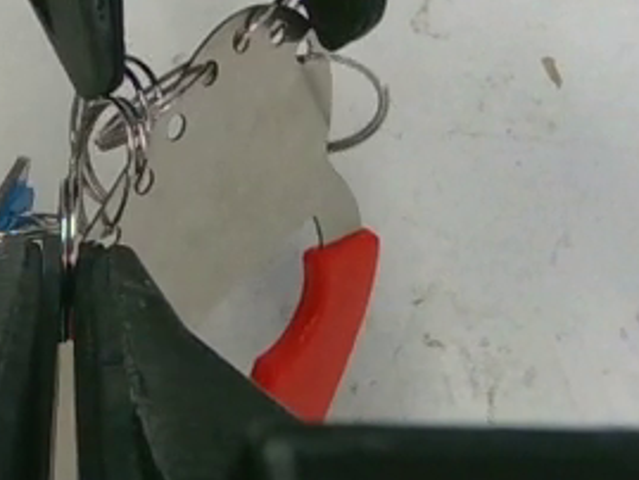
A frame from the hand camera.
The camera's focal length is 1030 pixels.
- Guess how far pixel x=367, y=340 is from the lens. Roughly is fine. Reply in plain English.
- Pixel x=367, y=340 appears at a camera distance of 27 centimeters.
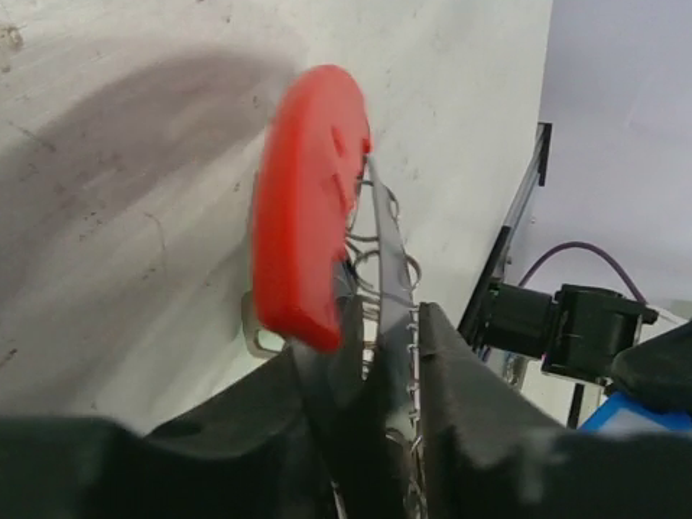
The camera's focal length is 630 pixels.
- Guess how far pixel x=194, y=282 is from the lens. Roughly is fine. Reply in plain English.
- Pixel x=194, y=282 appears at a camera distance of 17 centimeters.
